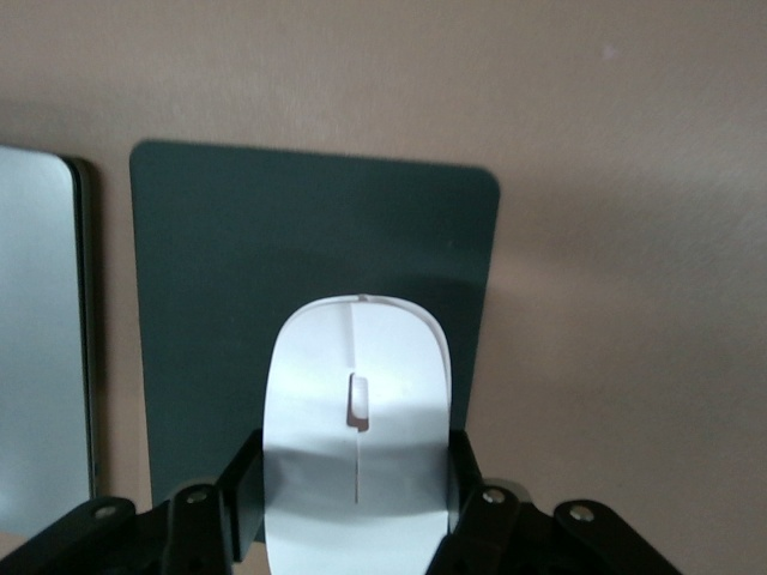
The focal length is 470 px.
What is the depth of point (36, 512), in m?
0.254
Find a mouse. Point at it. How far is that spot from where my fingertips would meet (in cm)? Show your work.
Where the fingertips would meet: pixel (358, 468), depth ≈ 16.4 cm
Mouse: pixel (357, 401), depth ≈ 13.4 cm
Forward = object depth − fingertip depth = 13.4 − 16.4 = -3.0 cm
Right of the fingertips ≈ 0.2 cm
Down from the fingertips ≈ -3.1 cm
Distance = √(forward² + right² + down²) = √((-3.0)² + 0.2² + (-3.1)²) = 4.3 cm
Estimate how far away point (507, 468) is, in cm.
22.6
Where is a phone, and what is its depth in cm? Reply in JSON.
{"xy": [49, 476], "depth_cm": 24.5}
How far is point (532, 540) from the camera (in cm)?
10.5
